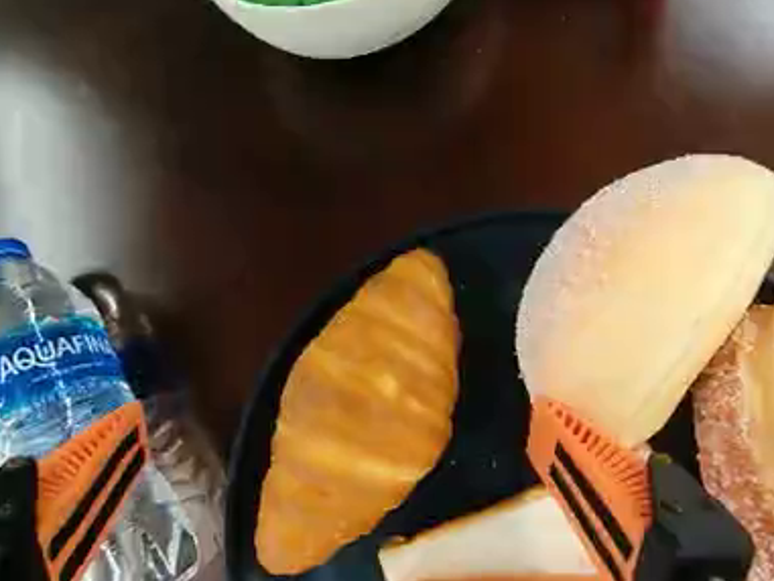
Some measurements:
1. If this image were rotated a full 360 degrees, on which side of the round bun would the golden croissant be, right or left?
Left
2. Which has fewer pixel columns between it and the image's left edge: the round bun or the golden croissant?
The golden croissant
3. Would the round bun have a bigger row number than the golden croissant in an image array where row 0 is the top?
No
